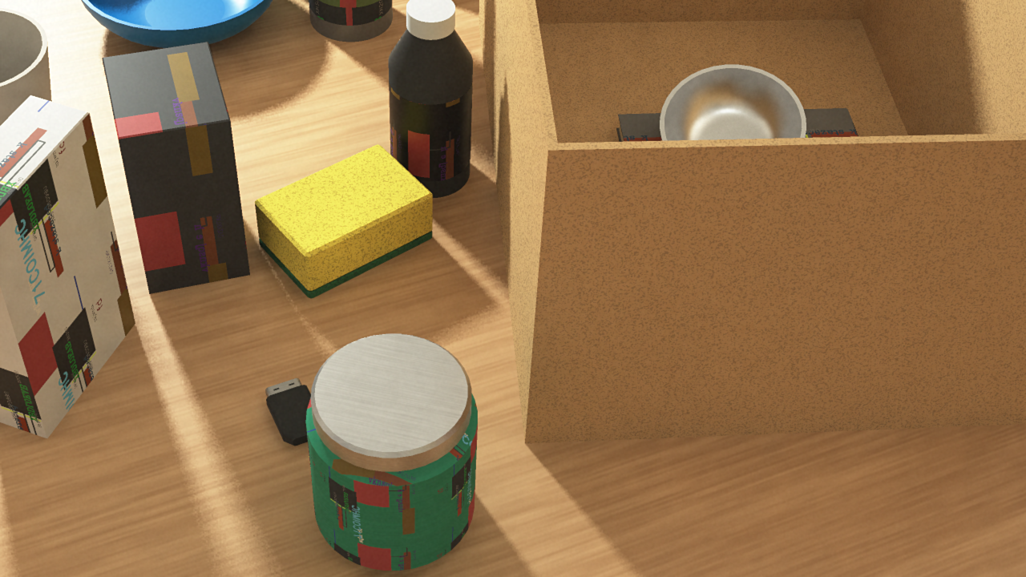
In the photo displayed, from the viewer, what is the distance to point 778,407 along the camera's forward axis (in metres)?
0.818

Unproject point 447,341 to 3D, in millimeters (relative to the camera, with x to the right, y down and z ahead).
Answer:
(-39, 32, 874)

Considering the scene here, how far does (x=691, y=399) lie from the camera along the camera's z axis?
0.806 metres

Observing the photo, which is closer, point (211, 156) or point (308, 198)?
point (211, 156)

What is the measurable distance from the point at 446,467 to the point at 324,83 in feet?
1.375

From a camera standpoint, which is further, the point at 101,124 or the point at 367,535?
the point at 101,124

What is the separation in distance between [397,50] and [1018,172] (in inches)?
15.22

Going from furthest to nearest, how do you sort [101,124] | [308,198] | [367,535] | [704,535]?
[101,124] > [308,198] > [704,535] > [367,535]

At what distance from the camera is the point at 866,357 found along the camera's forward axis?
0.792 meters

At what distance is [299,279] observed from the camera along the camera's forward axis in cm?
89.1

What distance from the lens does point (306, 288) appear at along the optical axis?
88.7 centimetres

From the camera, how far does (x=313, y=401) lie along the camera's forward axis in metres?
0.710

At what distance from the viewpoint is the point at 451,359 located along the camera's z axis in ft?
2.399

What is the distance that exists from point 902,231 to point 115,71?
1.482ft

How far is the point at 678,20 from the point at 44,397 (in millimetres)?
560

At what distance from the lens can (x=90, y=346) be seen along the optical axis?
2.712ft

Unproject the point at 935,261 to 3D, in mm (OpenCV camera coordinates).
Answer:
(217, -14, 740)
